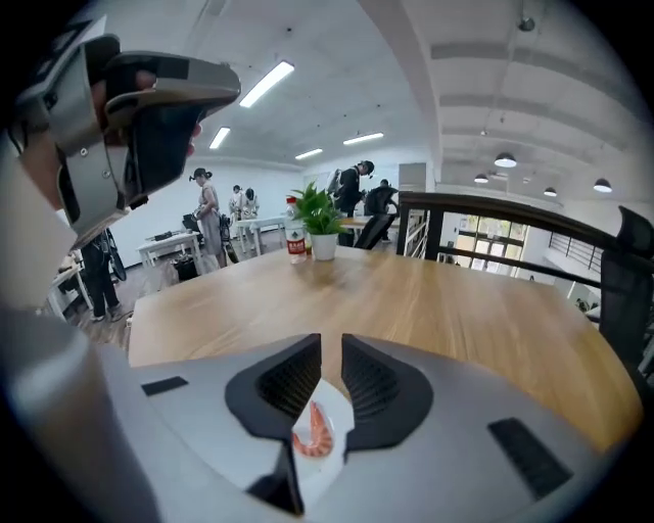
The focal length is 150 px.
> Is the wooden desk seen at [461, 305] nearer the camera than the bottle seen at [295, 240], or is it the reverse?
wooden desk
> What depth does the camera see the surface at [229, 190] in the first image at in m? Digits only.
4.927
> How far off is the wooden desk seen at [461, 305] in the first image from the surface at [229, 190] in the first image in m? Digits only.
6.752
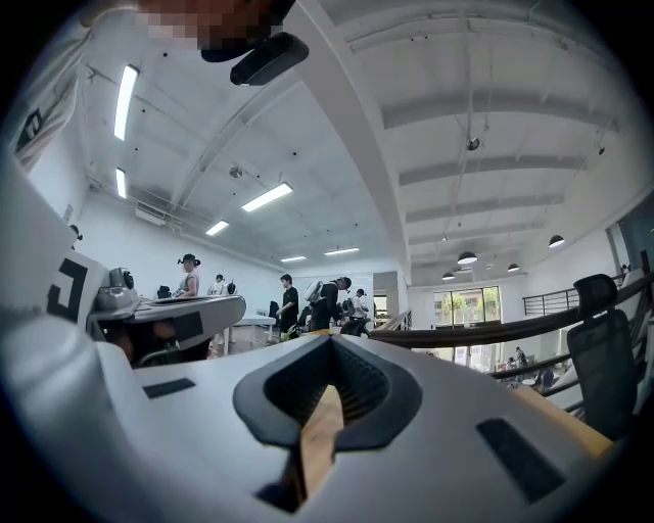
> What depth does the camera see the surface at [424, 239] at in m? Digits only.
5.228
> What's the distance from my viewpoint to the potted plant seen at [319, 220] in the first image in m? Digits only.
0.575
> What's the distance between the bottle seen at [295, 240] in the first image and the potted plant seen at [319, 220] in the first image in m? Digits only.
0.116
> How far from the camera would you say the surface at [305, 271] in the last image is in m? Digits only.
7.048
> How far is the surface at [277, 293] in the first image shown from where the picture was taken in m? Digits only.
0.399
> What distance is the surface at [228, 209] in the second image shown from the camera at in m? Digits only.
4.331
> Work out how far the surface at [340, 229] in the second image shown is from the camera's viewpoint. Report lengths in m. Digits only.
5.606
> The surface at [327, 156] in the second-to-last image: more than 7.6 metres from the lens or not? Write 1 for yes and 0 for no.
0
